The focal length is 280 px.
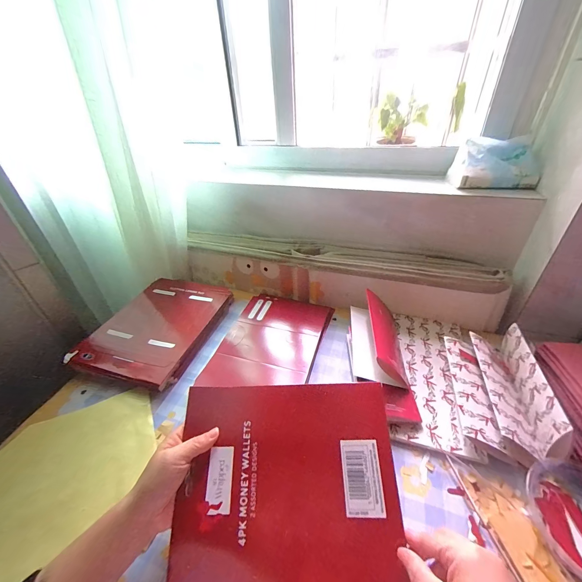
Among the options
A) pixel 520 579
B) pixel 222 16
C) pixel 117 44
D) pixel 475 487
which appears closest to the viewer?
pixel 520 579

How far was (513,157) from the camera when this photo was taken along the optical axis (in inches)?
20.24

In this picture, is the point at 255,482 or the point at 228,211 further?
the point at 228,211

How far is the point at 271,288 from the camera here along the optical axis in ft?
2.176

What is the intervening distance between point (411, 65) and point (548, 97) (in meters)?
0.424

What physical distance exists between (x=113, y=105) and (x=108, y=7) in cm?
13.0

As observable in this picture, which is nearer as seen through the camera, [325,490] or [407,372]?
[325,490]

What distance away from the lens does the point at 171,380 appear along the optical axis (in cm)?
47.2

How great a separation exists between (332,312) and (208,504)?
397 mm

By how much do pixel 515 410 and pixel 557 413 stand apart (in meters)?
0.050

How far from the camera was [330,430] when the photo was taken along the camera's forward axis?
329mm

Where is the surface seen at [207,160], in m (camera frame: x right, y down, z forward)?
(-0.208, -0.326, 0.703)

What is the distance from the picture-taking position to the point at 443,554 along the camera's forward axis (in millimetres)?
239

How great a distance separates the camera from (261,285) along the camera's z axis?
67.0 centimetres

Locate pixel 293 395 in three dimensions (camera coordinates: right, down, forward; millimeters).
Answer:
(3, 128, 346)

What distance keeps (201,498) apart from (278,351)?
0.283m

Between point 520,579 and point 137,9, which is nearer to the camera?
point 520,579

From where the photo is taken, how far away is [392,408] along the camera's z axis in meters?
0.400

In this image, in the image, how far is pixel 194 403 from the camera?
34.0 centimetres

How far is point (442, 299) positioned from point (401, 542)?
41.5 centimetres

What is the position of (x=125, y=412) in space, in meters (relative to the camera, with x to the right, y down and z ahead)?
(-0.251, 0.185, 0.429)

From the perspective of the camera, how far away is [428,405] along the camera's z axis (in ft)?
1.378

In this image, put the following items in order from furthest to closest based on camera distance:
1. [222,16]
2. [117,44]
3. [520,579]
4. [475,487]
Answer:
[222,16] → [117,44] → [475,487] → [520,579]
